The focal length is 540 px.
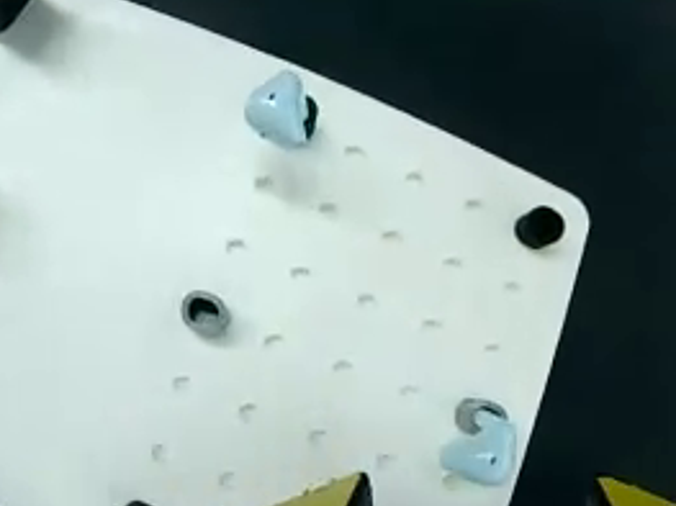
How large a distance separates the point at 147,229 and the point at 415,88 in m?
0.097

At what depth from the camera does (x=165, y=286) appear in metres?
0.146

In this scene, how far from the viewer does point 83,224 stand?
14.6 cm

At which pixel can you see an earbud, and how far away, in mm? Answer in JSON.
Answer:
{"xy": [476, 445], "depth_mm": 118}

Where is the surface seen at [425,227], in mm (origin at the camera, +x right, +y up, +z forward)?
(26, 8, 158)

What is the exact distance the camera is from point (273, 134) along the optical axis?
5.05 inches

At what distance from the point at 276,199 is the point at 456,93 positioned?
0.073 metres

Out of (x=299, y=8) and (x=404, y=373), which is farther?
(x=299, y=8)

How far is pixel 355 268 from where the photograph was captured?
0.153 meters

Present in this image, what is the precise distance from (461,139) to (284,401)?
0.101 m

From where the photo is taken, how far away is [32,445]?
0.132 m

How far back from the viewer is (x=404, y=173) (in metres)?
0.161

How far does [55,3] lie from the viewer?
15.9 centimetres

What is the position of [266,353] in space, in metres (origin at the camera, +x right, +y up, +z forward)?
(-0.020, -0.027, 0.145)

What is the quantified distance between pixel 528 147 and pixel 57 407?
17.1 cm

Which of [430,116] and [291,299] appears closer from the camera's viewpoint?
[291,299]

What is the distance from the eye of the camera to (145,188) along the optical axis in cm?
15.1
